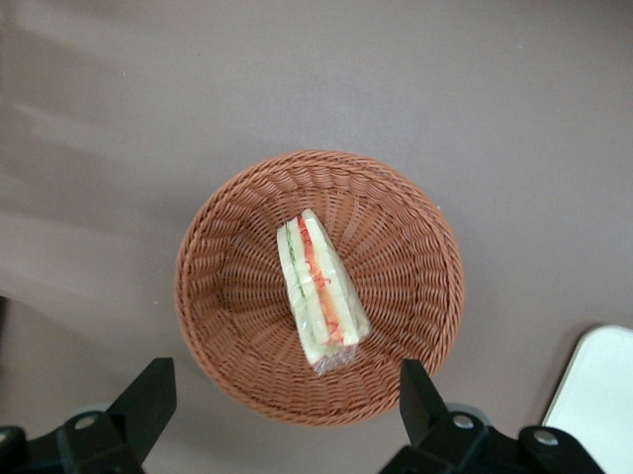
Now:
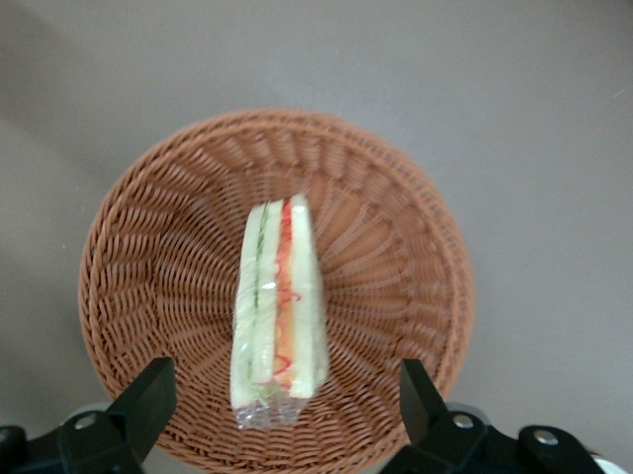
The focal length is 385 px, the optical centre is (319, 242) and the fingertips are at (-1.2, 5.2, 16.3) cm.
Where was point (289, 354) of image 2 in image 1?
[335, 319]
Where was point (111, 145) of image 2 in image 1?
[164, 220]
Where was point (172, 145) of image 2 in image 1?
[209, 208]
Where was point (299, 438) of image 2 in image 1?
[368, 383]
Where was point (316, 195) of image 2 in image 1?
[319, 203]
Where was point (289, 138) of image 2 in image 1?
[286, 173]
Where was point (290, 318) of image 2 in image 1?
[328, 296]
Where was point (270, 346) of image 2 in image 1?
[321, 317]
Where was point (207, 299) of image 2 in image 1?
[268, 305]
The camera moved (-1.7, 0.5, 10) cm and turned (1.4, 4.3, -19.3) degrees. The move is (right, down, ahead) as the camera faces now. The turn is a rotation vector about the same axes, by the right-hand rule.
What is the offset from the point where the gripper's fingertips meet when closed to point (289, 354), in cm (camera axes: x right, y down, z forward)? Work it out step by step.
In image 1: (335, 319)
Lens distortion: small
With the camera's turn undone = (335, 319) rotated by (-1.4, -4.3, 19.3) degrees = (279, 325)
Parallax in y = 325 - 354 = -29 px
Pixels from centre = 325 - 242 = 83 px
Depth = (focal length · move down - pixels from centre · move ahead) / parallax = (385 · 0.5 - 83 · 10) / (-29) = (192.5 - 830) / (-29) = -637.5 / (-29) = 22.0 cm
Right of the camera = (x - centre x) · depth / focal length = (289 - 319) · 22.0 / 385 = -1.7 cm
Down from the camera = (y - centre y) · depth / focal length = (354 - 242) · 22.0 / 385 = 6.4 cm
Offset = (right, down, depth) - fingertips = (-1.7, 6.4, 22.0) - (-1.2, 5.2, 16.3) = (-0.5, 1.2, 5.7) cm
Is that point where the fingertips would close? no
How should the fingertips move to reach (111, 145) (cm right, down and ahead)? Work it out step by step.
In image 1: (164, 220)
Lens distortion: small
With the camera's turn undone = (164, 220) rotated by (-1.4, -4.3, 19.3) degrees = (145, 172)
Parallax in x = 145 - 111 = 34 px
Pixels from centre = 145 - 319 = -174 px
Depth = (focal length · move right - pixels from centre · move ahead) / parallax = (385 · (-1.7) - (-174) · 10) / 34 = (-654.5 - (-1740)) / 34 = 1085.5 / 34 = 31.9 cm
Right of the camera ≈ -17.4 cm
Down from the camera ≈ -8.0 cm
Offset = (right, down, depth) - fingertips = (-17.4, -8.0, 31.9) - (-1.2, 5.2, 16.3) = (-16.2, -13.2, 15.6) cm
Is that point where the fingertips would close? no
